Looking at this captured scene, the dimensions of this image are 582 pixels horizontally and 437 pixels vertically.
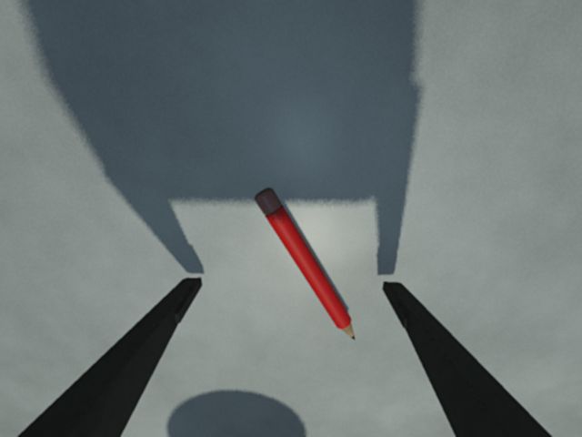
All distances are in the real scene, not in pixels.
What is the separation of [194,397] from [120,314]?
6.9 cm

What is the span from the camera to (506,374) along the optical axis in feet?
0.447

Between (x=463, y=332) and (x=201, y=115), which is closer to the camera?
(x=201, y=115)

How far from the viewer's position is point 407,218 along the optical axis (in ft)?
0.332

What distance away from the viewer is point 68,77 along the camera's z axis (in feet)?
0.270

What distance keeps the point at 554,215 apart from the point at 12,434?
0.331m

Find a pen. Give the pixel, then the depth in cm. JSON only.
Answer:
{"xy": [303, 258], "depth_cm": 9.9}

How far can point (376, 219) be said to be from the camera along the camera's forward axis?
0.101m

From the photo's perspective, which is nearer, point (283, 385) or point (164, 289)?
point (164, 289)

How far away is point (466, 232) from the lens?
0.104m

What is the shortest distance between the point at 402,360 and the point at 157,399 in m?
0.145

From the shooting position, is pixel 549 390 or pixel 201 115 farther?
pixel 549 390

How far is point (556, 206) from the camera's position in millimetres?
99

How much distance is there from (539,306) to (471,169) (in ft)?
0.277

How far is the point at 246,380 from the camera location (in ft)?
0.454

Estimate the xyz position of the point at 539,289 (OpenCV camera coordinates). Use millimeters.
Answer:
(118, 33, 114)

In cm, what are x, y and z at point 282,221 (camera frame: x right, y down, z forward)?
(-0.3, 0.1, 9.3)

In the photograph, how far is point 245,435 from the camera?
0.519ft
